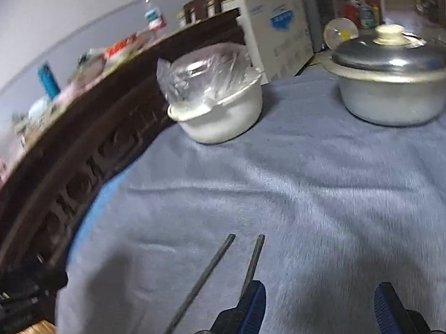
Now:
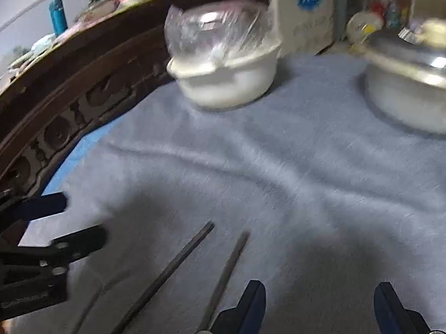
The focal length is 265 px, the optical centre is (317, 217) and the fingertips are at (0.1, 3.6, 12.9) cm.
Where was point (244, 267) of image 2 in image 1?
[265, 262]
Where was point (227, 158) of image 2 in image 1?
[236, 181]
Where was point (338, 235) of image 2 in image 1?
[336, 223]
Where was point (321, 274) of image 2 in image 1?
[327, 257]
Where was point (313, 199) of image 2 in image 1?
[312, 199]
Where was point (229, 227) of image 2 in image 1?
[247, 234]
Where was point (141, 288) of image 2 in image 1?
[181, 297]
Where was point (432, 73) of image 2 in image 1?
[393, 72]
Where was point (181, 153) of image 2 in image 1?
[196, 184]
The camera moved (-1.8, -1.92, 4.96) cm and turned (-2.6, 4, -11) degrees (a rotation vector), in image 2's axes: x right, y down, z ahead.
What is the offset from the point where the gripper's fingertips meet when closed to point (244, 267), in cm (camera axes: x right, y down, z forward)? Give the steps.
Same point in image 1: (265, 262)
Lens distortion: small
Corrected for the turn = (265, 262) rotated by (2.6, -4, 11) degrees = (239, 238)
Disparity in y = 238 − 267 = -29 px
Pixels from centre = 238 − 217 = 21 px
Depth = (focal length × move down − pixels from centre × move ahead) ÷ disparity = (265 × (-1.92) − 21 × 4.96) ÷ (-29) = (-508.8 − 104.16) ÷ (-29) = -612.96 ÷ (-29) = 21.1 cm
Right of the camera ≈ -6.0 cm
Down from the camera ≈ 4.2 cm
From the fingertips = (right, down, depth) − fingertips = (-6.0, 4.2, 21.1) − (0.1, 3.6, 12.9) = (-6.1, 0.6, 8.2) cm
Between the fingers? no
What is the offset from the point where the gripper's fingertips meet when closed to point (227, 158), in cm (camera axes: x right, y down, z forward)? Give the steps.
Same point in image 1: (236, 181)
Lens distortion: small
Corrected for the turn = (236, 181) rotated by (2.6, -4, 11) degrees = (225, 151)
Disparity in y = 151 − 158 = -7 px, too small to triangulate
Depth ≈ 28.3 cm
Right of the camera ≈ -10.2 cm
Down from the camera ≈ -6.7 cm
From the fingertips = (right, down, depth) − fingertips = (-10.2, -6.7, 28.3) − (0.1, 3.6, 12.9) = (-10.3, -10.3, 15.4) cm
Between the fingers? no
